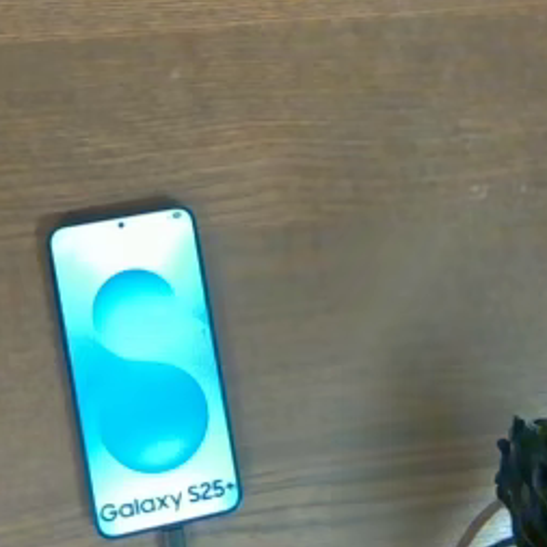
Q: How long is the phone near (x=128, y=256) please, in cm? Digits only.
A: 15.5
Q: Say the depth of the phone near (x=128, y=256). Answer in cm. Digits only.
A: 35.2
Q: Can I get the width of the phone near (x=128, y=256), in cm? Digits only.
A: 7.3
